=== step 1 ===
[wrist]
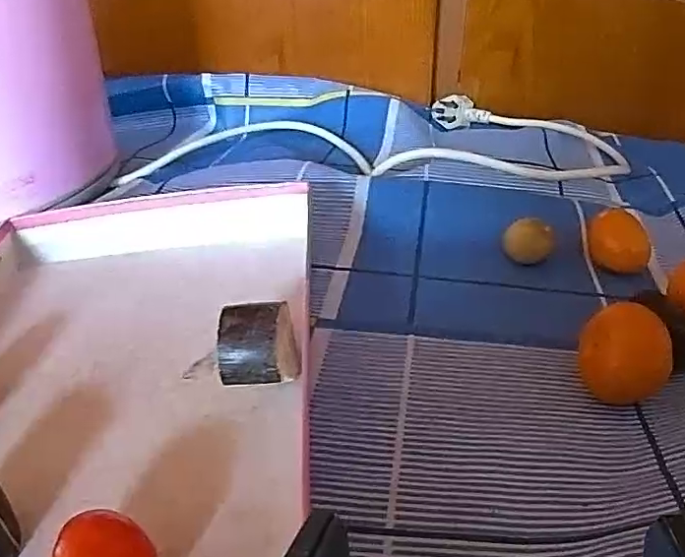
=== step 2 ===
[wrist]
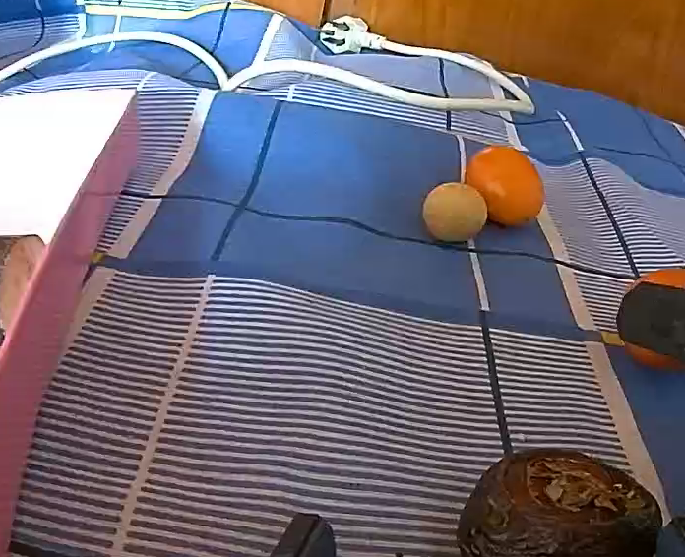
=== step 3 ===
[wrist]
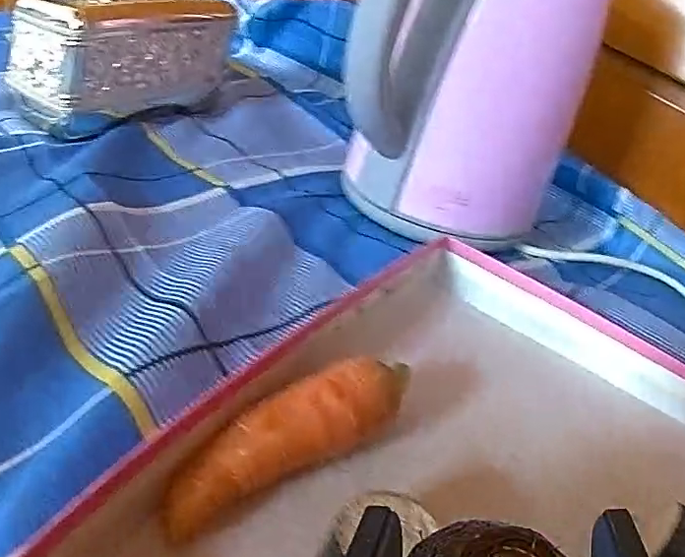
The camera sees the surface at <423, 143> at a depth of 36.0 cm.
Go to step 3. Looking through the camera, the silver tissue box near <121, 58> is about 41.0 cm away.
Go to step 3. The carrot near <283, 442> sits 18.6 cm from the camera.
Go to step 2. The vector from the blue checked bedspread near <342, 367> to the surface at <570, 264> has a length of 12.3 cm.
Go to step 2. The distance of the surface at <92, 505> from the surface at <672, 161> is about 40.1 cm.
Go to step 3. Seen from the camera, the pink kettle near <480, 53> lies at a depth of 33.0 cm.
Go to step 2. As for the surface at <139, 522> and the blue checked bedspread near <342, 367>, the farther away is the blue checked bedspread near <342, 367>.
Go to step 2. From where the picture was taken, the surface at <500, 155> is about 25.7 cm away.
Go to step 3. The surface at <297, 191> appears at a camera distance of 40.9 cm.
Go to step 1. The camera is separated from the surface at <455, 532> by 16.6 cm.
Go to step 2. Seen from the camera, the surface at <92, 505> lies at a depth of 12.3 cm.
